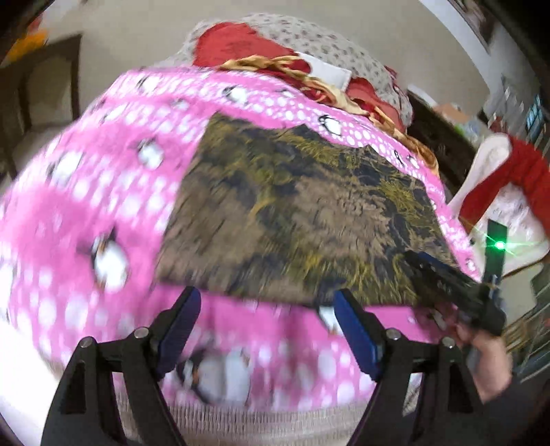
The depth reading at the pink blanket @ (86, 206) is 138 millimetres.
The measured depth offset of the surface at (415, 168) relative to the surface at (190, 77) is 120 millimetres.
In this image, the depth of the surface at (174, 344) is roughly 73 millimetres.
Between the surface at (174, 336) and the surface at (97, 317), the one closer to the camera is the surface at (174, 336).
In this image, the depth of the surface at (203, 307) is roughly 141 millimetres.
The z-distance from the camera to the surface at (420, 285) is 205 millimetres.
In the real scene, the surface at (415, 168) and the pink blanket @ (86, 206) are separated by 652 millimetres, point to point.
